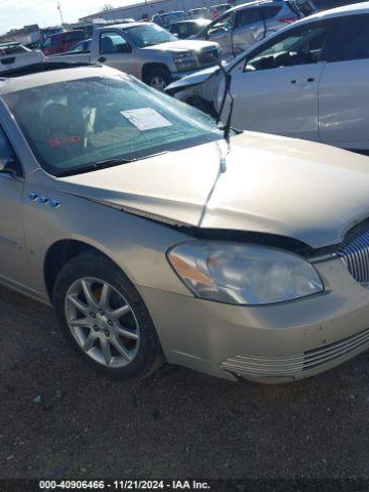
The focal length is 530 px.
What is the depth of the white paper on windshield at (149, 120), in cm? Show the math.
Edges: (120, 112), (172, 124)
True size ≈ 35.9 cm
Apparent size = √((172 − 120)² + (124 − 112)²) = 53 px
Depth = focal length × true size ÷ apparent size = 530 × 35.9 ÷ 53 = 359.0 cm
